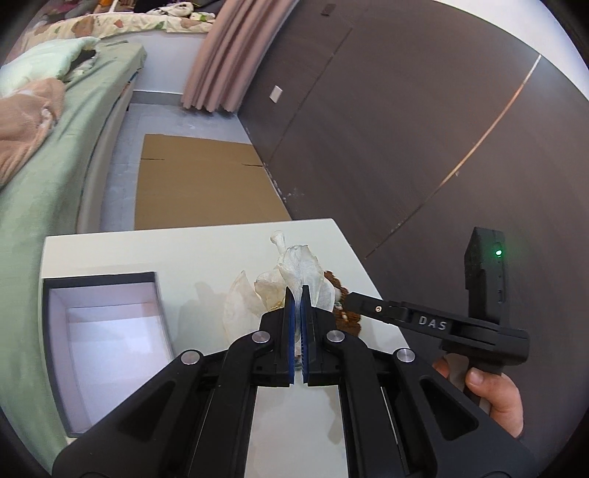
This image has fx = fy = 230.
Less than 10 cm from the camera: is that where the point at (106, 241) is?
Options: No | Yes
No
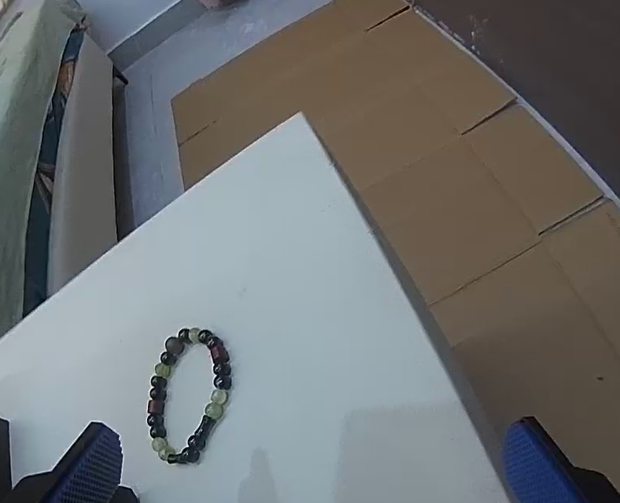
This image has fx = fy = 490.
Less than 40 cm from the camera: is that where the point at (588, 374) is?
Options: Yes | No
No
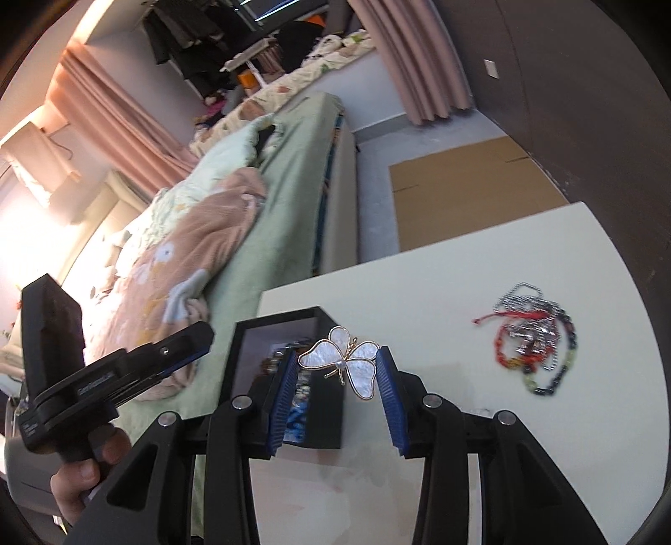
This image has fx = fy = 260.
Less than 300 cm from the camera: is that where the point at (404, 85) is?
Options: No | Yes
Yes
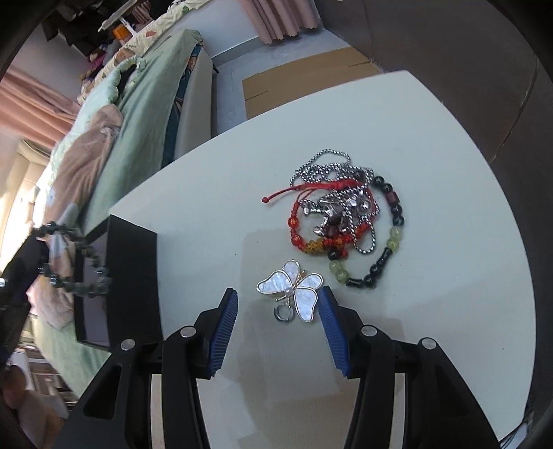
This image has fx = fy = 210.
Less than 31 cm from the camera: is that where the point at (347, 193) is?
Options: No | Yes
Yes
